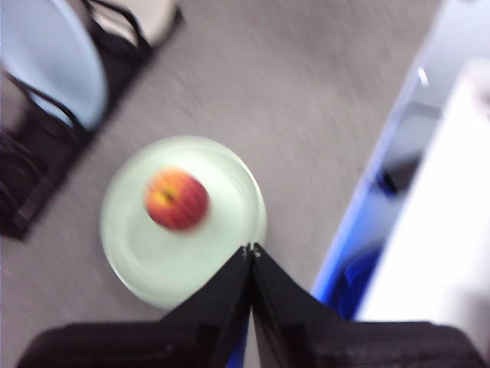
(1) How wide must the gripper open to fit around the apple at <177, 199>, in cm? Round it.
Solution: Approx. 8 cm.
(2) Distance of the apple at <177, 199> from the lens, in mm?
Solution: Approx. 386 mm.
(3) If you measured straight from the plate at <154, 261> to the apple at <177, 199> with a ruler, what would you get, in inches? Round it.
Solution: Approx. 4 in.
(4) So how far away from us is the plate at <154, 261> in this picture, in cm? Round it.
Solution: Approx. 43 cm.
